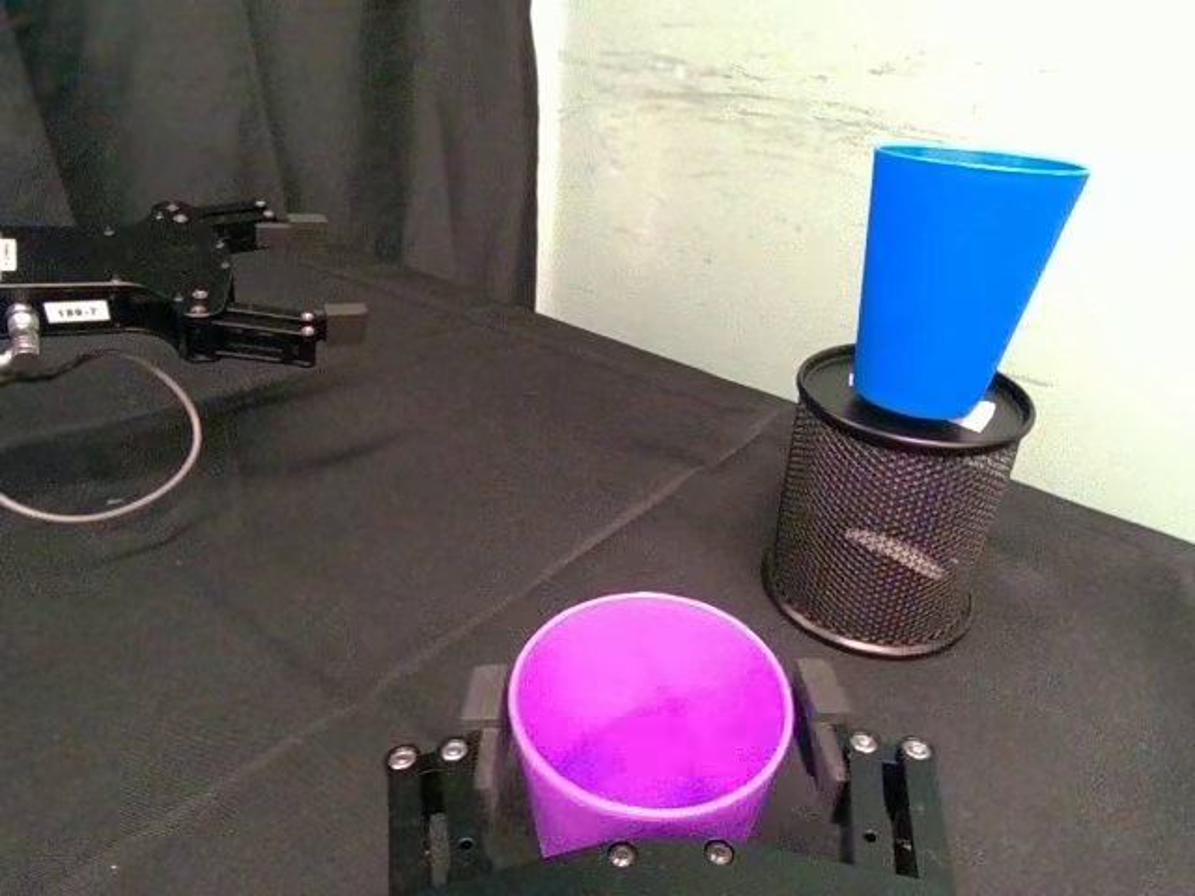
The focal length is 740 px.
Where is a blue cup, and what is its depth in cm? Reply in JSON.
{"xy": [964, 224], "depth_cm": 20.8}
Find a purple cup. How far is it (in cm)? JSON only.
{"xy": [648, 704], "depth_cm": 17.3}
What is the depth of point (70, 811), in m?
0.219
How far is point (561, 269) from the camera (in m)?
1.005
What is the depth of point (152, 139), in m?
0.678
